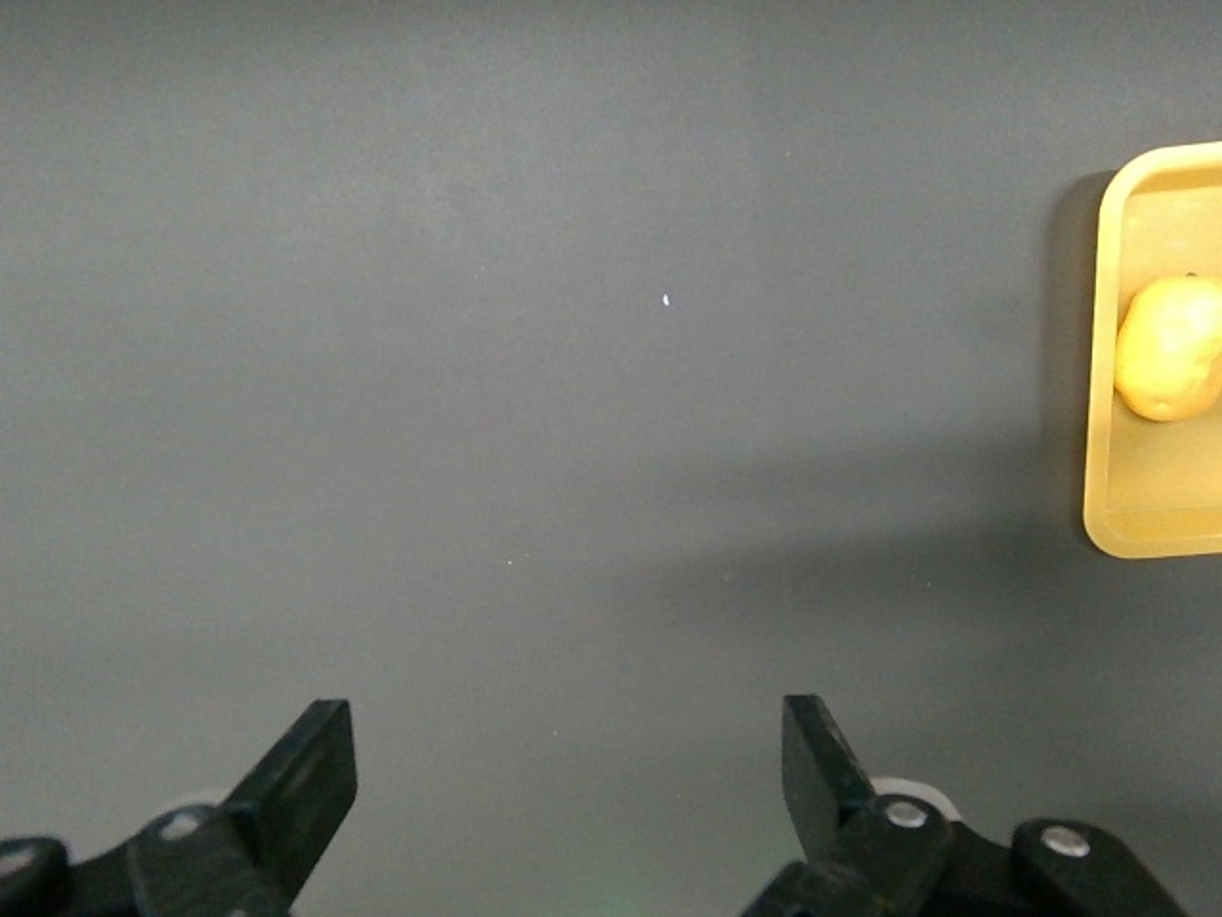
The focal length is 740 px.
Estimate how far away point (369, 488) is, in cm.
53.1
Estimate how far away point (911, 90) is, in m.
0.46
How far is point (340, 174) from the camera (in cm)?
48.4
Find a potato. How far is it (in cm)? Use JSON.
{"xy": [1169, 348], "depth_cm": 44.9}
